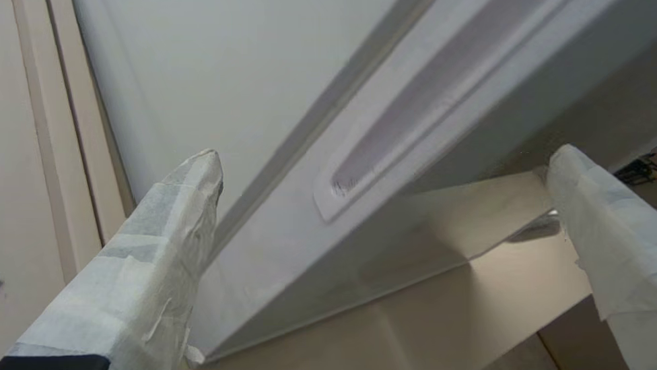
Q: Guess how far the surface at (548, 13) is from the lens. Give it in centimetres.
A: 10.6 cm.
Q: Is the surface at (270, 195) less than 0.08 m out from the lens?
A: No.
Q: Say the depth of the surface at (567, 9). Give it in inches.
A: 4.1 in.
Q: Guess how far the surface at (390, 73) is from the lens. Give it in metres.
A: 0.139 m.
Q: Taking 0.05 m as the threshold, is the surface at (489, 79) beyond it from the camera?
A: Yes.
